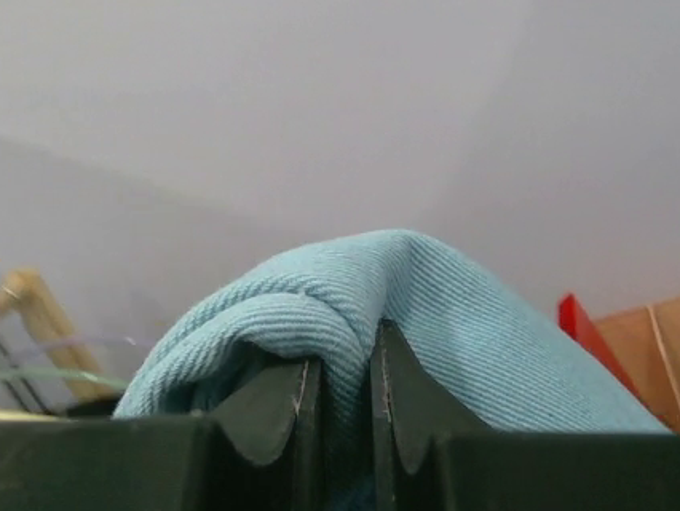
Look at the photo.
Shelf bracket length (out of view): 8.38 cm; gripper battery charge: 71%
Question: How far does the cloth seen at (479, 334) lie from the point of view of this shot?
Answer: 15.2cm

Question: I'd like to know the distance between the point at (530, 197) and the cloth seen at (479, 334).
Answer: 53.8cm

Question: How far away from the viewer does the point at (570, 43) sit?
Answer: 59.0cm

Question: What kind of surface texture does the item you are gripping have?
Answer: It has a ribbed texture made of fine parallel lines.

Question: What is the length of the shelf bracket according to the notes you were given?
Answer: 8.38 cm

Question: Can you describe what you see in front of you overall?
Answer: A light blue cloth is pinched between dark gripper fingers and drapes over to both sides. Behind it is a plain, pale grey surface, with blurry wooden and thin curved items on the left. On the right there is a red edge next to something orange-brown.

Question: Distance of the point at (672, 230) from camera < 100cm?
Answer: yes

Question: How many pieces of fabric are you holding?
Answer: You are holding one piece of fabric.

